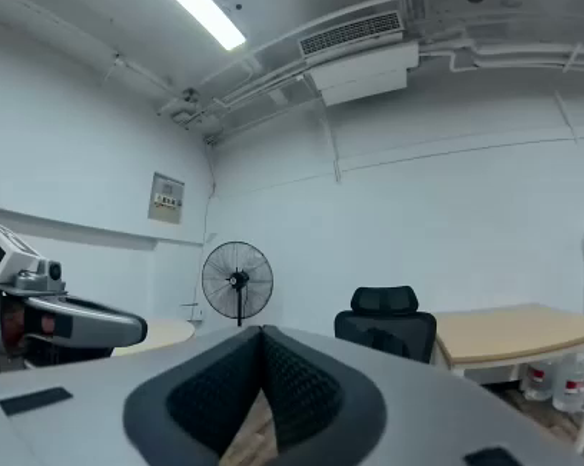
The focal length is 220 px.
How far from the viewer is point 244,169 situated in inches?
107.90

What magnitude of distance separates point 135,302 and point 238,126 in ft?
8.504

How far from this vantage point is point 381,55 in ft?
4.783

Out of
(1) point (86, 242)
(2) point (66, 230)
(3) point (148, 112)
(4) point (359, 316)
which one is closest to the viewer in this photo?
(4) point (359, 316)

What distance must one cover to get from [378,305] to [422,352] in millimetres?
338

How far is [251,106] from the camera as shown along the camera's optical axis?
258.6 cm

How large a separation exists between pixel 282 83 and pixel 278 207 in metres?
1.405

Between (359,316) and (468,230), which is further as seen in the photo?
(468,230)

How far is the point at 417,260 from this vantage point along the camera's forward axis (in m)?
1.791

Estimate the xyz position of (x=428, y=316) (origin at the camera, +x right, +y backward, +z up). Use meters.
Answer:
(0.702, -0.996, -0.428)

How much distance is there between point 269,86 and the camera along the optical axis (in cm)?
210.3

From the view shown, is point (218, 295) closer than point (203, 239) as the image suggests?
Yes

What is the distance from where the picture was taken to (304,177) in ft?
7.735

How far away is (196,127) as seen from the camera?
8.574 feet

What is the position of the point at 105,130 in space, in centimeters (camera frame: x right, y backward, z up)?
(-185.7, -156.7, 102.4)

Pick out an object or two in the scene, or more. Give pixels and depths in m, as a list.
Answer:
- chair [385, 323]: 1.080 m

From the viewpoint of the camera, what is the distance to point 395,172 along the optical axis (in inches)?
77.17

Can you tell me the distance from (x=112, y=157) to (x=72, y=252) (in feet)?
3.297
